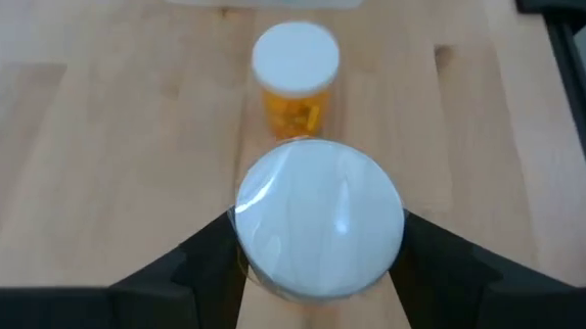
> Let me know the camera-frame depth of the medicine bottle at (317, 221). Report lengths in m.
0.087 m.
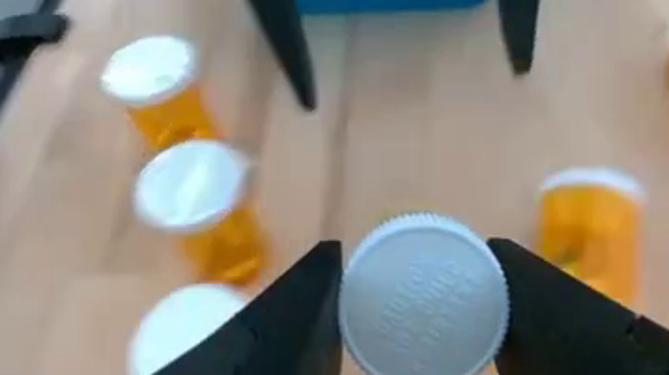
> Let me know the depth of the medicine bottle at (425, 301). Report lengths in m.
0.092 m.
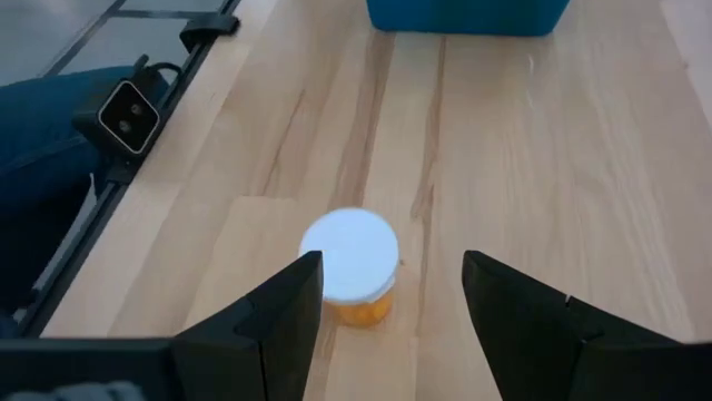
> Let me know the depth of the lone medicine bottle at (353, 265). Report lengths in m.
0.156 m.
